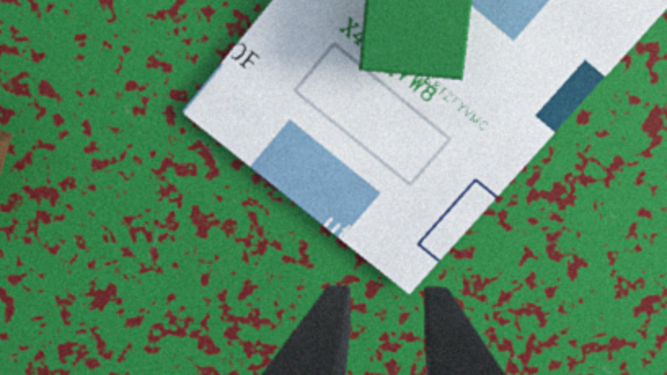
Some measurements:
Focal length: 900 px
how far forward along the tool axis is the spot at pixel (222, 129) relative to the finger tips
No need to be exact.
8 inches

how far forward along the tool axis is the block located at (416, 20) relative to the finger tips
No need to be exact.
7 inches

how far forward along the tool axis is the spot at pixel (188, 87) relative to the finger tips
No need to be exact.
8 inches

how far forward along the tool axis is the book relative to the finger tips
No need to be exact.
8 inches

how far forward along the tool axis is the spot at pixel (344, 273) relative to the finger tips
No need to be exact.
8 inches

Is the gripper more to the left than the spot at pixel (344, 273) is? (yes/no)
no

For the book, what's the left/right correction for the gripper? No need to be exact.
2 inches right

